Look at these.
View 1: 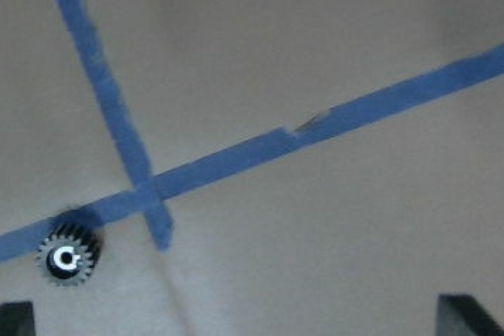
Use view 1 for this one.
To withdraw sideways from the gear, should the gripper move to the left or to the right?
right

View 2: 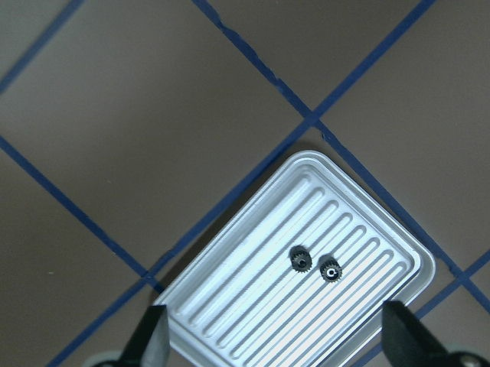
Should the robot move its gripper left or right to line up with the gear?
right

